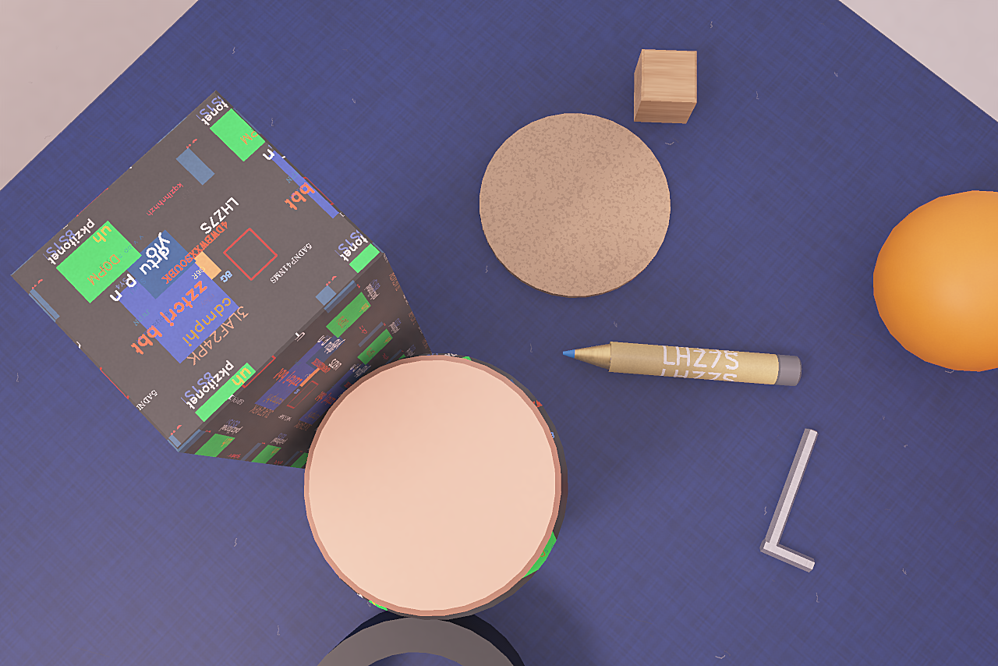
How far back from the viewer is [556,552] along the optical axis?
0.41 meters

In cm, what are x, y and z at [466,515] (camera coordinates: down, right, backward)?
(5.8, -1.0, -27.7)

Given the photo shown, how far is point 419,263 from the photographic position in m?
0.43

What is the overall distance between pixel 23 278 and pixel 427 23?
285 mm

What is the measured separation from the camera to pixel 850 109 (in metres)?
0.45

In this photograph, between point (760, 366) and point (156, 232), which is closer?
point (156, 232)

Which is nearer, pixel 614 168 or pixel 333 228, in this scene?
pixel 333 228

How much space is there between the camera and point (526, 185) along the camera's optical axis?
43.4 centimetres

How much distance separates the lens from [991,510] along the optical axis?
40.9 cm

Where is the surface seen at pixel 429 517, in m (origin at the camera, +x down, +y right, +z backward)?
(0.058, -0.022, -0.277)

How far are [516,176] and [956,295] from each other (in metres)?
0.20

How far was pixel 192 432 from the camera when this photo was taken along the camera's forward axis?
21.8 cm

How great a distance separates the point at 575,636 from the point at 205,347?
24.8 cm

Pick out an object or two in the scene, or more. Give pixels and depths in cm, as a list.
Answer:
- hex key (786, 506): 40.4 cm
- box (224, 292): 22.4 cm

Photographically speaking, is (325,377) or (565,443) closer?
(325,377)

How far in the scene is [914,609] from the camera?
1.316 feet

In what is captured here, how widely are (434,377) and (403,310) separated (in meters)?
0.03

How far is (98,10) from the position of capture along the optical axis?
60.8 cm
